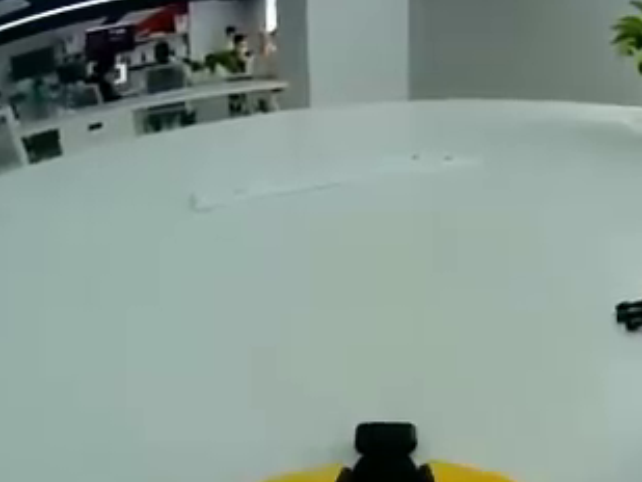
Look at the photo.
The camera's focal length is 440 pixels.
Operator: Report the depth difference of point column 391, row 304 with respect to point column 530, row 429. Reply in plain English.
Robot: Point column 391, row 304 is 8.4 cm farther back.
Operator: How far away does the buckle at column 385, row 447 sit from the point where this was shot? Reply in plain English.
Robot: 12.4 cm, roughly.
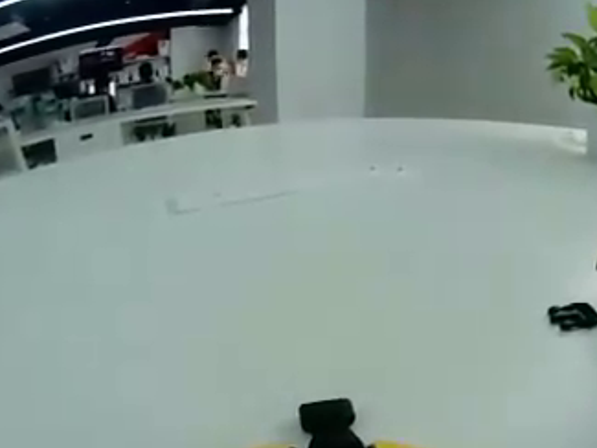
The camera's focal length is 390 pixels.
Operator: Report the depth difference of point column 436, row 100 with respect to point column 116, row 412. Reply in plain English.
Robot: Point column 436, row 100 is 247.0 cm farther back.
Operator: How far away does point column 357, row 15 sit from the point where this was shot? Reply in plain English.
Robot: 204.7 cm, roughly.
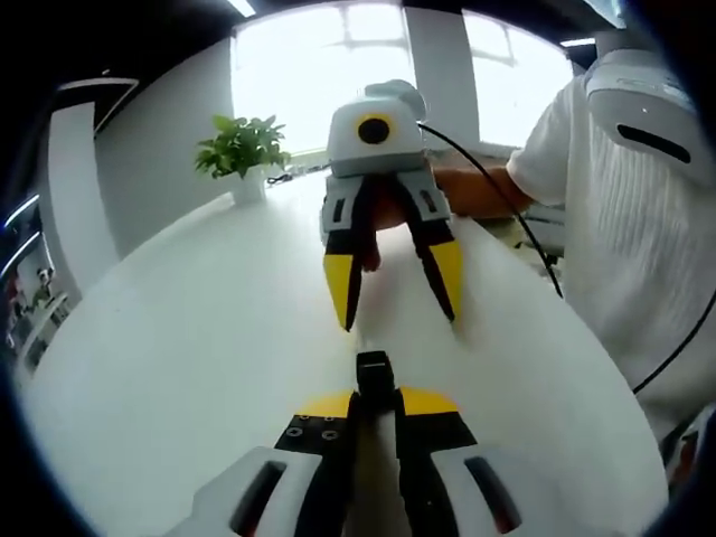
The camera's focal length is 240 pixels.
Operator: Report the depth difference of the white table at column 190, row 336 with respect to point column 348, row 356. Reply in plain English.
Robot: The white table at column 190, row 336 is 2.6 cm farther back.
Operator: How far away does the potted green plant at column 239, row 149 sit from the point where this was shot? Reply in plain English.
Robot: 62.7 cm, roughly.
